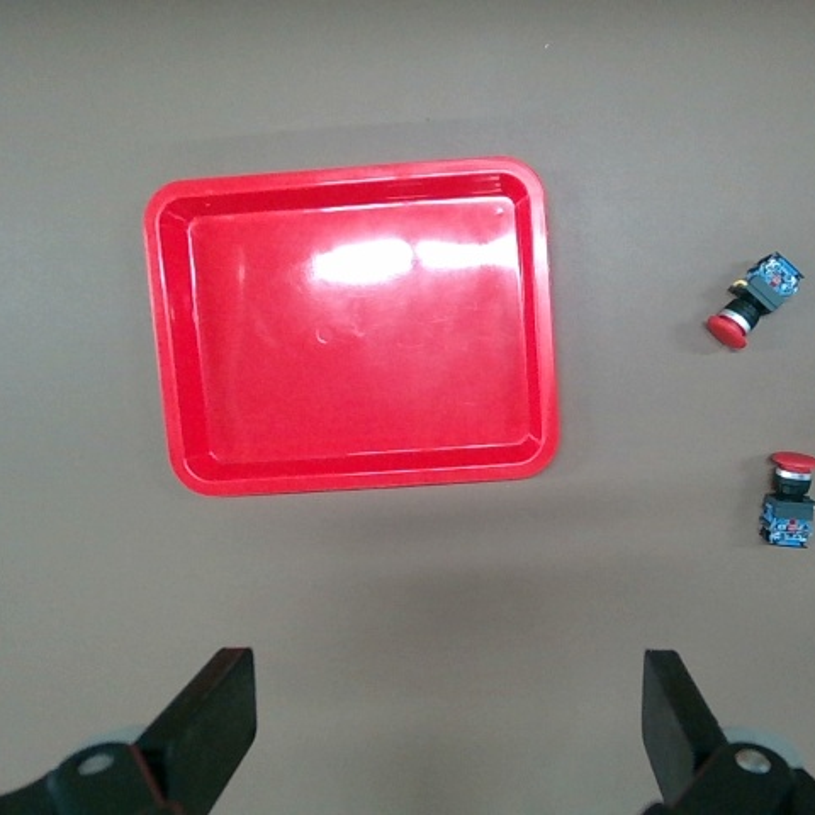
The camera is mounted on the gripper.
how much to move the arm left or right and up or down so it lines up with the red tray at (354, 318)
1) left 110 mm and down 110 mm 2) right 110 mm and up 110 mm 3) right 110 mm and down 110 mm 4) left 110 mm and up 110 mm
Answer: 4) left 110 mm and up 110 mm
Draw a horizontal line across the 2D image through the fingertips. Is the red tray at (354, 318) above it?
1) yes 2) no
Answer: 1) yes
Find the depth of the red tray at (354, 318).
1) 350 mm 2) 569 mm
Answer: 2) 569 mm
